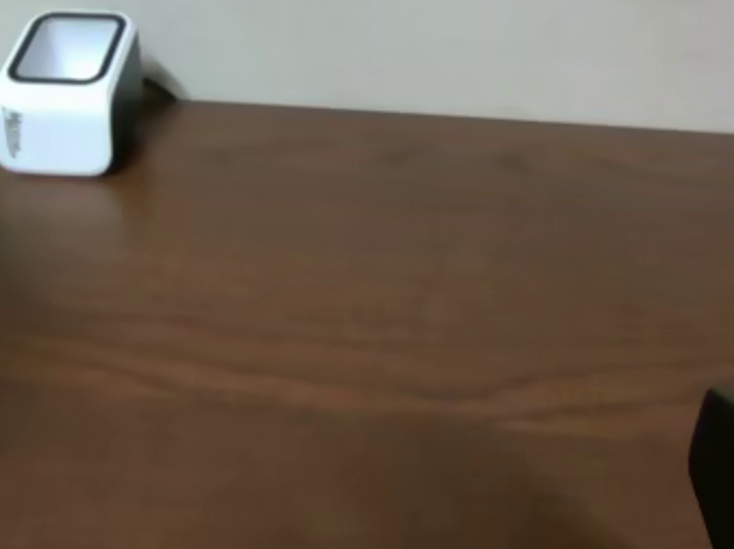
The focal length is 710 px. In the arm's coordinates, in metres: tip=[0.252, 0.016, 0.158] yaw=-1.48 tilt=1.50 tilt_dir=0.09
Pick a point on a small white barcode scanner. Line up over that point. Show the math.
Small white barcode scanner: at (66, 87)
Going straight down, the gripper lands: below the picture
Offset right in the picture: about -0.179 m
Offset up in the picture: about 0.388 m
Picture right, in the arm's axes = (cos(yaw), sin(yaw)) = (cos(-1.48), sin(-1.48)) = (0.091, -0.996)
Picture up, in the arm's axes = (-sin(yaw), cos(yaw)) = (0.996, 0.091)
Move = offset right * picture right + offset up * picture up = -0.179 * (0.091, -0.996) + 0.388 * (0.996, 0.091) = (0.370, 0.214) m
New position = tip + move = (0.252, 0.016) + (0.370, 0.214) = (0.622, 0.230) m
Distance to move = sqrt(0.370^2 + 0.214^2) = 0.427 m
Already lined up (within 0.02 m)? 0.427 >= 0.02, so no
